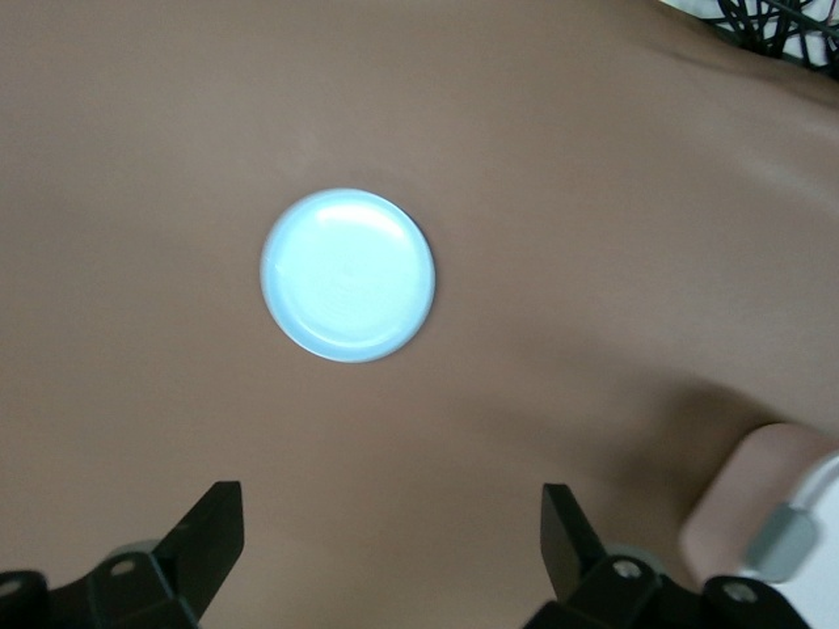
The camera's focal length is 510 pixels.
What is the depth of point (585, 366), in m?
0.563
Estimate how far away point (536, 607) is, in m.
0.601
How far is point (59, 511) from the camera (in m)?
0.623
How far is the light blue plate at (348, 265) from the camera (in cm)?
55.7
